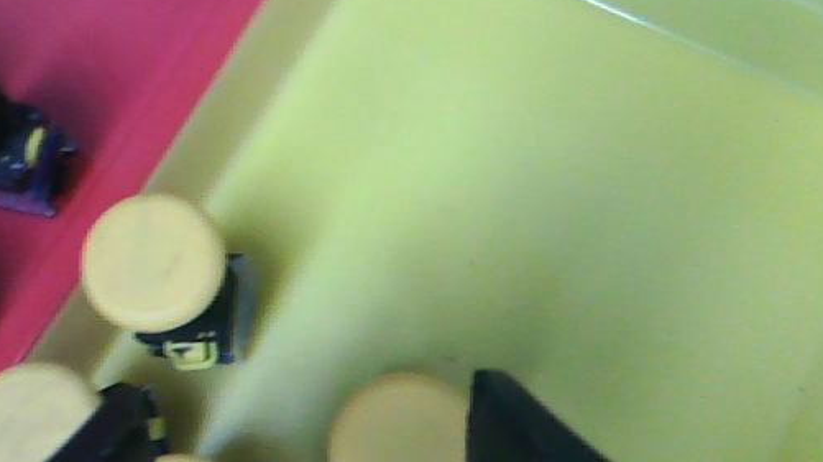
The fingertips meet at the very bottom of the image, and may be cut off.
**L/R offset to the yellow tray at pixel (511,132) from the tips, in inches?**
2.8 in to the right.

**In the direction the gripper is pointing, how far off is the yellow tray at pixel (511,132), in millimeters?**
Approximately 189 mm.

